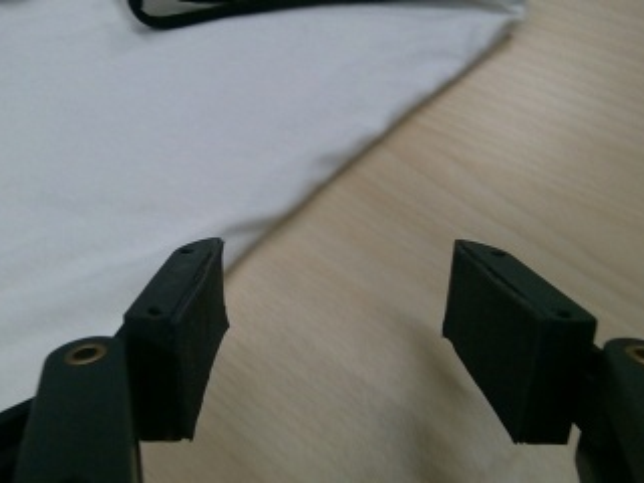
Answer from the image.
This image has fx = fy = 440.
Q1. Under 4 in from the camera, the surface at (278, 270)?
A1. no

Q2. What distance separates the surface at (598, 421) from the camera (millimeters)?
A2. approx. 67 mm

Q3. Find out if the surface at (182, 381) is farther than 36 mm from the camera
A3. yes

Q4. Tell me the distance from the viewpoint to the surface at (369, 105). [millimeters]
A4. approx. 172 mm

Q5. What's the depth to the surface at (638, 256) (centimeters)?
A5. approx. 14.0 cm

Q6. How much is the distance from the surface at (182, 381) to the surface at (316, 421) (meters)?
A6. approx. 0.052 m

